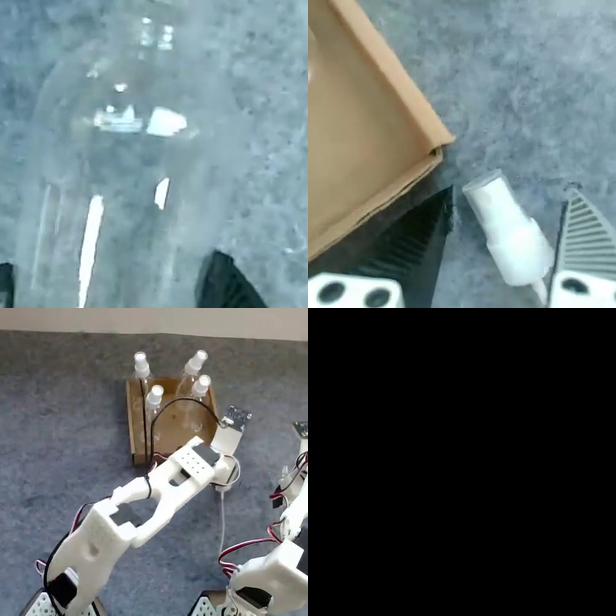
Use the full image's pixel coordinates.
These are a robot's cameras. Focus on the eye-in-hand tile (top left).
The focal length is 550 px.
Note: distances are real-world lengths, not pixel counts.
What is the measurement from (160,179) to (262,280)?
0.140 feet

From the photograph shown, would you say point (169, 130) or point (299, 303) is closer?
point (169, 130)

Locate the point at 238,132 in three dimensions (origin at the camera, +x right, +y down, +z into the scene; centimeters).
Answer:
(1.9, -0.5, 12.8)

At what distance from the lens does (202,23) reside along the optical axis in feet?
0.393

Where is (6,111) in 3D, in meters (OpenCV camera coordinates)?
(-0.034, -0.010, 0.126)

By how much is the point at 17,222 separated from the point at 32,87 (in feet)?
0.110

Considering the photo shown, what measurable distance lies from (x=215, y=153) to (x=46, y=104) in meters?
0.040

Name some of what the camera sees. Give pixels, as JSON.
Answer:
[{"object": "clear bottle", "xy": [121, 164]}]

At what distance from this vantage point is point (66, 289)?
0.437 ft

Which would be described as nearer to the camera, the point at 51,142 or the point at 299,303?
the point at 51,142

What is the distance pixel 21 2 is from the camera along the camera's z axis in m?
0.118

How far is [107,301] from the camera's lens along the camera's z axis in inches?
5.31

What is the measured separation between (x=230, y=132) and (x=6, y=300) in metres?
0.061

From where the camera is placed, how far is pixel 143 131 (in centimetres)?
12.1

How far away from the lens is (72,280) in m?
0.133

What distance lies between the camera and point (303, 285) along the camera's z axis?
145 mm

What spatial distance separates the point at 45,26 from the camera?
0.393 feet

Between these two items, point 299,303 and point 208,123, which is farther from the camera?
point 299,303
